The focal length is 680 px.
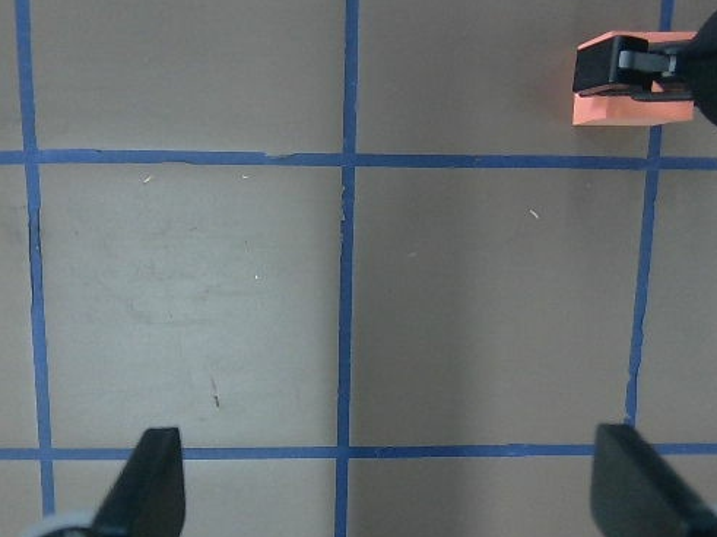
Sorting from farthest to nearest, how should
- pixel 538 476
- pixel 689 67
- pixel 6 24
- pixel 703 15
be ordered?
pixel 538 476, pixel 703 15, pixel 6 24, pixel 689 67

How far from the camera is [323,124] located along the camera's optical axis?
52.2 cm

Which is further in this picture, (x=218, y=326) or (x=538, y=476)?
(x=538, y=476)

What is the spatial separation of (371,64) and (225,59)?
109mm

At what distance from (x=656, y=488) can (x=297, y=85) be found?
446 millimetres

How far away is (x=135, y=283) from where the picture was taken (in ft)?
1.740

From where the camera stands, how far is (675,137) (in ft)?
1.786

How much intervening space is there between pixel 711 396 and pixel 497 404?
184mm

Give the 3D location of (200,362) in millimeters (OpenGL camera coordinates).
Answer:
(-127, -76, -544)

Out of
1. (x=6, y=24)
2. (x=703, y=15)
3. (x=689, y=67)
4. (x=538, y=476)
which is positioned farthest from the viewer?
(x=538, y=476)

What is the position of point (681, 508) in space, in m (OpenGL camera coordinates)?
(0.052, -0.038, -0.110)

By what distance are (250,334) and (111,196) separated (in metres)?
0.152

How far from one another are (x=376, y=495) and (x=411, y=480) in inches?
1.26

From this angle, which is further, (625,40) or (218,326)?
(218,326)

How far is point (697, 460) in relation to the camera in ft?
1.945

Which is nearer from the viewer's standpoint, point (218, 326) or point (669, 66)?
point (669, 66)

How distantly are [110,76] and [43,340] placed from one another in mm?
212

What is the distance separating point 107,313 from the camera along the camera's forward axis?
0.532 m

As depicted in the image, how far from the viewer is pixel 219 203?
1.724 ft

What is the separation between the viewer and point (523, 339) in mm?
562

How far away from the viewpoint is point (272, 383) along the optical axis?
0.551 metres

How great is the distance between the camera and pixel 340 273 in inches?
21.31

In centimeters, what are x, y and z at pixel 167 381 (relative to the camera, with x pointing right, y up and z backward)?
(-15.4, -9.1, -54.5)
